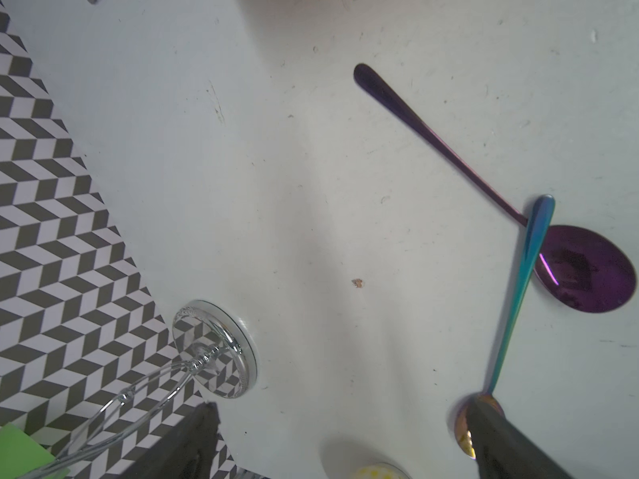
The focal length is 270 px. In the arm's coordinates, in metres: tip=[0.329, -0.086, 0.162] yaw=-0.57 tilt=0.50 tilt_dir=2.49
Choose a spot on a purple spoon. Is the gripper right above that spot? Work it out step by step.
Purple spoon: pixel (585, 272)
Where the gripper would land: (418, 249)
Offset right in the picture: about 0.098 m
Offset up in the picture: about 0.010 m (measured in the arm's xy plane; from this camera angle, the point appears below the landing spot)
Picture right, in the arm's axes = (cos(yaw), sin(yaw)) = (cos(-0.57), sin(-0.57)) = (0.842, -0.540)
Picture up, in the arm's axes = (-sin(yaw), cos(yaw)) = (0.540, 0.842)
Move = offset right * picture right + offset up * picture up = 0.098 * (0.842, -0.540) + 0.010 * (0.540, 0.842) = (0.088, -0.045) m
Goal = tip + move = (0.329, -0.086) + (0.088, -0.045) = (0.417, -0.131) m
Distance to move = sqrt(0.088^2 + (-0.045)^2) = 0.099 m
Lined up (within 0.02 m)? 0.099 >= 0.02, so no
